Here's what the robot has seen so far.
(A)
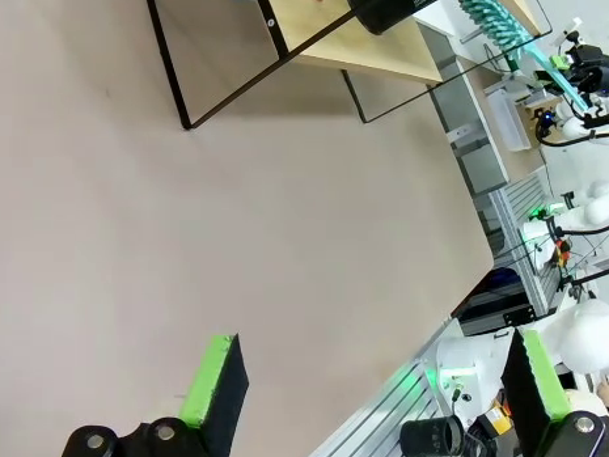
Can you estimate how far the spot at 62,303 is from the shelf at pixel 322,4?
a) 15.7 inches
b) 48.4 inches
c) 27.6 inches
a
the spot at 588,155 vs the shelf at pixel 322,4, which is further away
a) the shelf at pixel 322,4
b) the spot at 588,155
b
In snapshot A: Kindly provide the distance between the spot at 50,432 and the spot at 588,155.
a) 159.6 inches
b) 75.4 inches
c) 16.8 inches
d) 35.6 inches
a
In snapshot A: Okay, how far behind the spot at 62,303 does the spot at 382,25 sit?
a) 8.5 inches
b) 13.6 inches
a
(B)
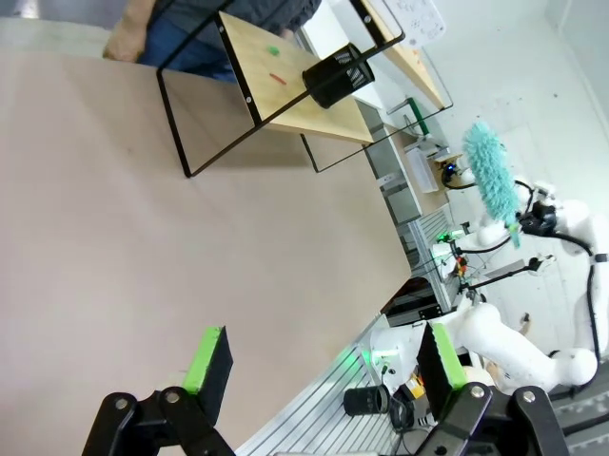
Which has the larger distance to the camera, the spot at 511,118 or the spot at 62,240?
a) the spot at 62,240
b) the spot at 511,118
b
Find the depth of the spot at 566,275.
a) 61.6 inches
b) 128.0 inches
b
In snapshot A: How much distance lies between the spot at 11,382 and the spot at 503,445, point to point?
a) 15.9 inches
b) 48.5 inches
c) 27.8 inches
b
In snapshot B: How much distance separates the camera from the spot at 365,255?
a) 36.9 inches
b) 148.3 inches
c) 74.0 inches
a
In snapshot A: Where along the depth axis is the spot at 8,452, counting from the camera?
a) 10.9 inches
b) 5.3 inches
a
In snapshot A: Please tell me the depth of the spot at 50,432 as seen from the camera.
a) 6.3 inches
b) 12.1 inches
b
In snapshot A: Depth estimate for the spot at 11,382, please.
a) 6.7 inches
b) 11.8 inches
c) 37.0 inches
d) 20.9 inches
b
